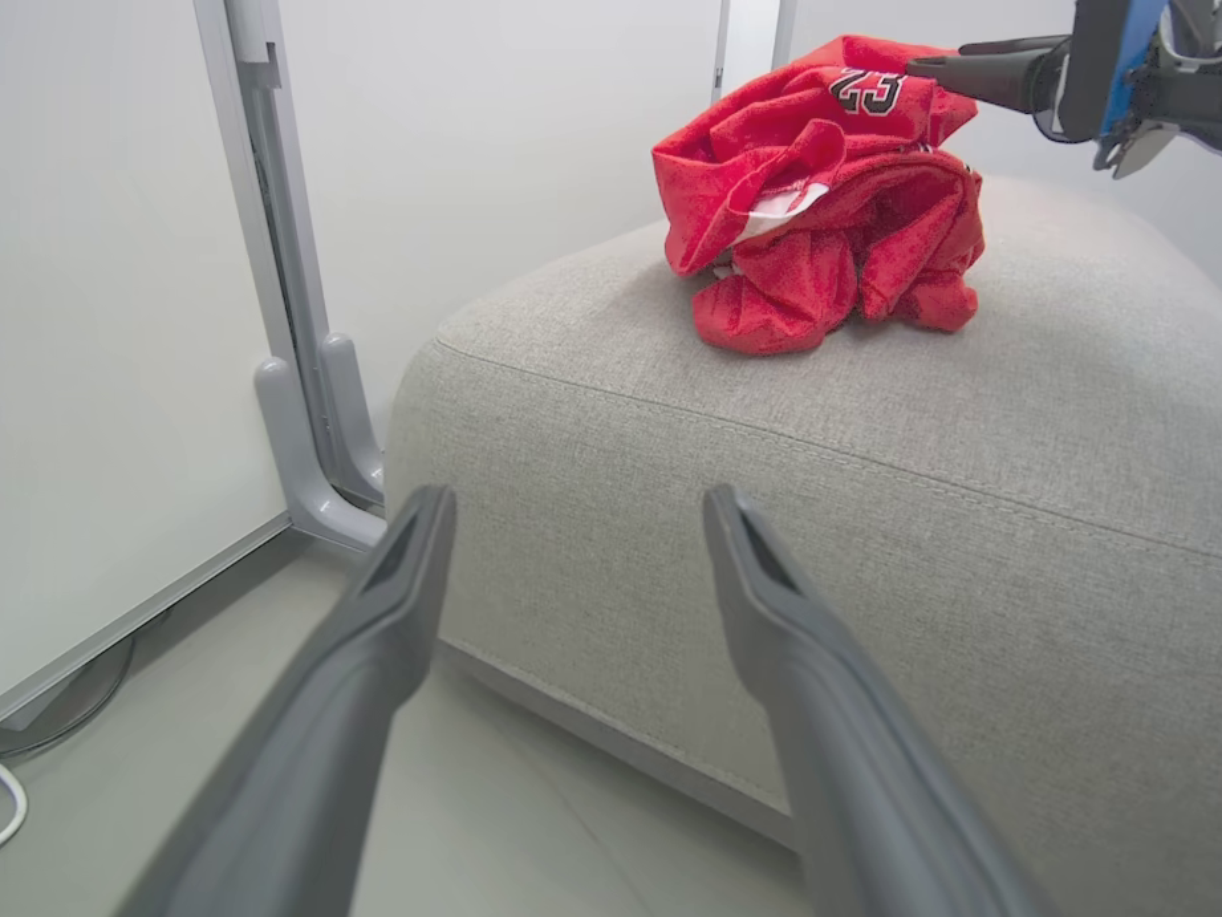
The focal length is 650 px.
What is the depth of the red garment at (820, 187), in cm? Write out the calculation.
Real span ≈ 14.2 cm
Edges: (804, 57), (838, 324)
Span in pixels = √((838 - 804)² + (324 - 57)²) = 269 px
Distance = focal length · real span / span in pixels = 650 · 14.2 / 269 = 34.3 cm
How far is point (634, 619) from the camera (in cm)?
36.4
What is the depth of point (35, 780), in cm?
48.7
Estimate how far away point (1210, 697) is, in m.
0.234
